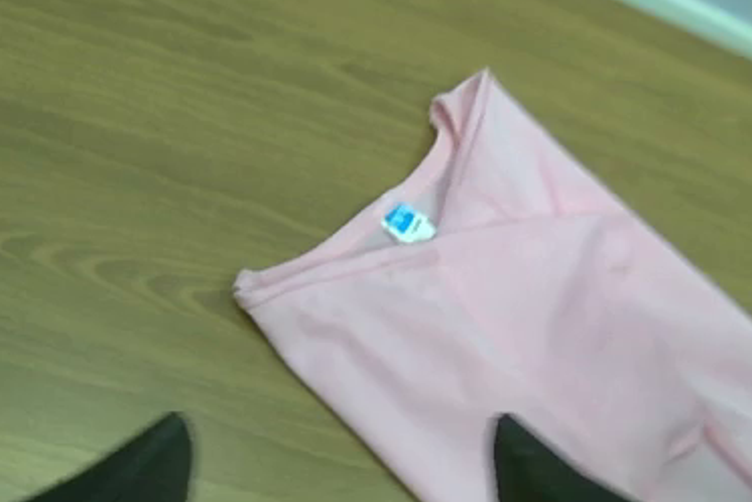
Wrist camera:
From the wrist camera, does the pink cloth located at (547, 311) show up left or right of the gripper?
Going by the photo, right.
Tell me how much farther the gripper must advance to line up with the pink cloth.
About 22.5cm along the axis.
